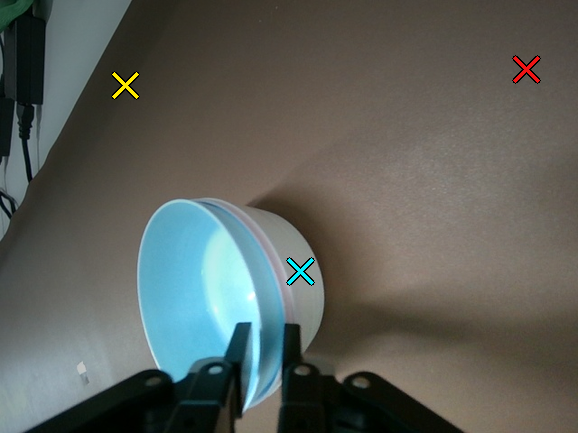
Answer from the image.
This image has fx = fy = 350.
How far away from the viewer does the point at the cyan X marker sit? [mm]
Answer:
185 millimeters.
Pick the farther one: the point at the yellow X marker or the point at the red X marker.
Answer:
The point at the yellow X marker.
